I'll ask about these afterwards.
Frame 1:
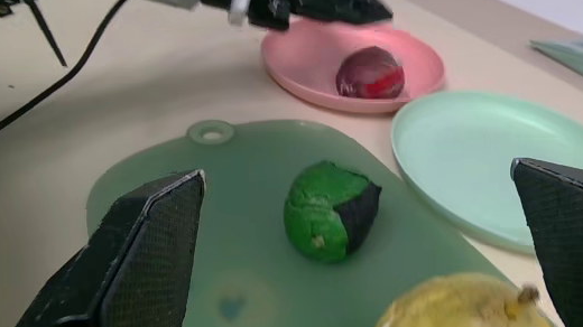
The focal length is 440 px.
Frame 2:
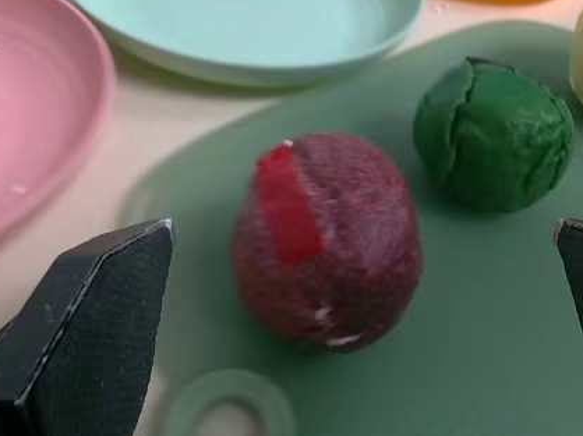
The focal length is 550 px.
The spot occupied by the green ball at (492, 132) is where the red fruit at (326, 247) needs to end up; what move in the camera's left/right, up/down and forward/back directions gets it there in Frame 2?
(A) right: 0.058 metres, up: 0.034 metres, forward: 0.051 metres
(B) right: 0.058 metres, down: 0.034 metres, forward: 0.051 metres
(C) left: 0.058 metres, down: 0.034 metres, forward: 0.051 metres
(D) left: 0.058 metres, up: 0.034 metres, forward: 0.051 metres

A

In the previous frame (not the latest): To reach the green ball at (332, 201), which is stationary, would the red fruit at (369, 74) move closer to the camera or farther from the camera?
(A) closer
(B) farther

A

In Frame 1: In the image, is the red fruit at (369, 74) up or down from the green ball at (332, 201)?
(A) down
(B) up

B

